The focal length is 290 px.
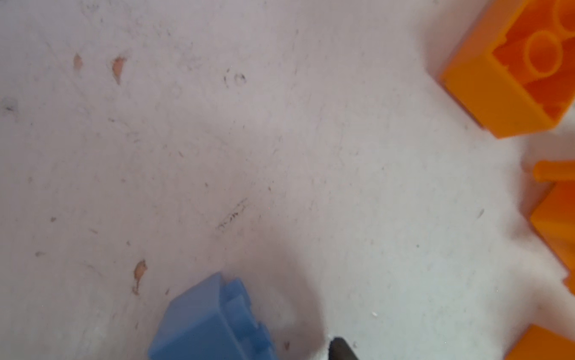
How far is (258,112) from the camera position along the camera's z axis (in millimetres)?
100

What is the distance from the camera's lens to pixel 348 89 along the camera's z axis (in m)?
0.11

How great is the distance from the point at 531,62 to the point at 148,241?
13.9cm

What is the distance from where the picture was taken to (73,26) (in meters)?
0.09

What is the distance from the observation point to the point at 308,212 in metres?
0.10

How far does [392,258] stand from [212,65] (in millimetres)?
91

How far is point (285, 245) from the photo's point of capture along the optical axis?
10.1 centimetres

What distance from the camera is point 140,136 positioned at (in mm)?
91

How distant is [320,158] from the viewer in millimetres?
104

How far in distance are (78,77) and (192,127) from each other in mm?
38

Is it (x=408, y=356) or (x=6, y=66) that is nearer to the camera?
(x=6, y=66)

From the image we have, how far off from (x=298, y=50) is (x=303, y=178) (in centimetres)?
4.2

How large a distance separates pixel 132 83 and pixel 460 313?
0.14 meters

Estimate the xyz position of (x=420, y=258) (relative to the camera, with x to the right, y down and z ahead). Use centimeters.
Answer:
(4.9, 2.8, 11.2)

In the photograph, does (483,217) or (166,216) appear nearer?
(166,216)

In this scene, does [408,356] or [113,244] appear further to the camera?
[408,356]

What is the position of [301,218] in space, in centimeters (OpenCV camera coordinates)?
(0.4, 1.3, 10.2)

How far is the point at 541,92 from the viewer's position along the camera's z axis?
0.11 m

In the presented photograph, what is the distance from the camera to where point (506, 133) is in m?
0.11

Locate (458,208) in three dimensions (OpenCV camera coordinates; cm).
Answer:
(6.4, 1.1, 11.6)

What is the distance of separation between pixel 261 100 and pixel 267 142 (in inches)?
0.55
